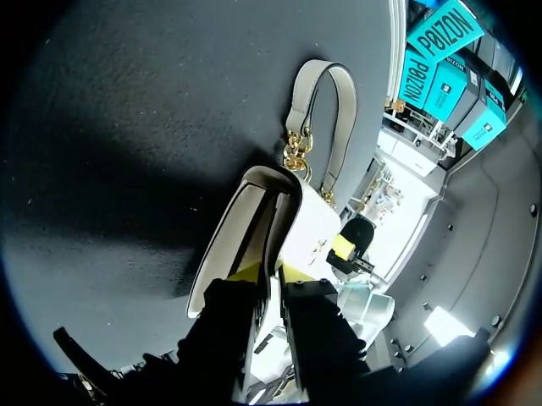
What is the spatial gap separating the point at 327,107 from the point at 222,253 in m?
0.147

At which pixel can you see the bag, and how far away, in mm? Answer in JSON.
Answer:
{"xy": [254, 227], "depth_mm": 105}

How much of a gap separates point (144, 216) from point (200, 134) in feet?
0.154

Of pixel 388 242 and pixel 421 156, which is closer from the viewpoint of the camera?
pixel 421 156

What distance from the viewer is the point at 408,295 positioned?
3.405 metres

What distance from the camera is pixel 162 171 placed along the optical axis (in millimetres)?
66

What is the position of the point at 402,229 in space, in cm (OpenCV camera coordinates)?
(398.9, 85.6, 429.9)

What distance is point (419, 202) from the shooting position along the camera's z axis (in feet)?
13.306

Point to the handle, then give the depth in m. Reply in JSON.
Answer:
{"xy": [345, 110], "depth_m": 0.155}

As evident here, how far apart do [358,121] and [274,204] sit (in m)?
0.229

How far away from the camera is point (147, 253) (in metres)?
0.080

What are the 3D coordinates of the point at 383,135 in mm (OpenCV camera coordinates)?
(2810, -1639, 3621)

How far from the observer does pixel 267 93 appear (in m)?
0.085

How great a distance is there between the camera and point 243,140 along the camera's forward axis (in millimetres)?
94

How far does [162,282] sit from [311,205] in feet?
0.388

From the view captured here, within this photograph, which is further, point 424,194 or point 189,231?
point 424,194

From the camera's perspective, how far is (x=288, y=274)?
9.5 centimetres

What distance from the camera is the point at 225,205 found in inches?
4.52

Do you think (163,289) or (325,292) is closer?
(325,292)
